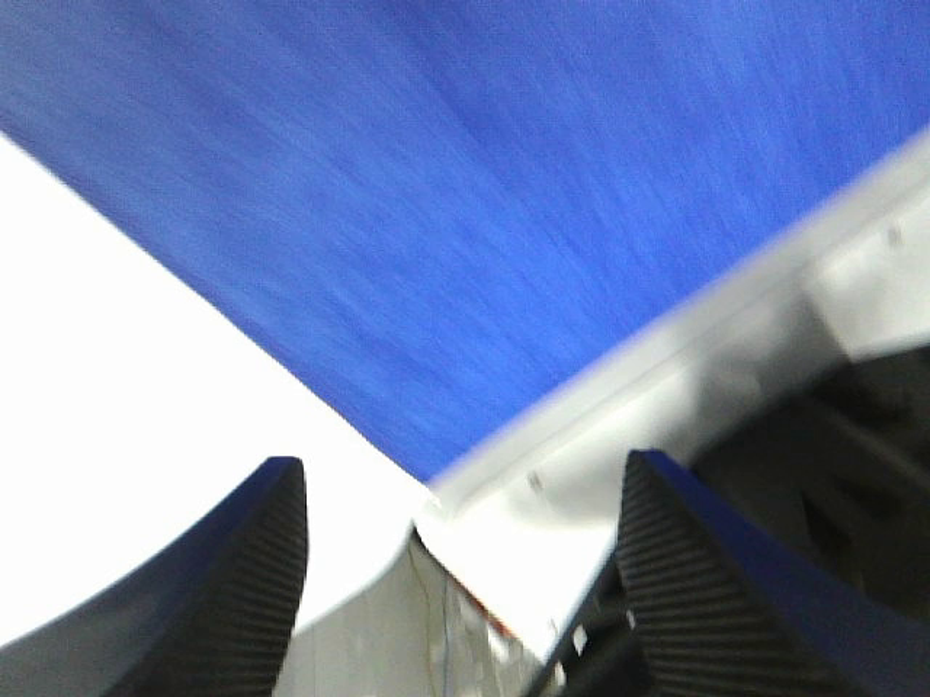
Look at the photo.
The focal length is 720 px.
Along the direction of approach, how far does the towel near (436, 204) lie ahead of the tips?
4.5 in

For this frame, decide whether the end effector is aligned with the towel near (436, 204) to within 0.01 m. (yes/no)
no

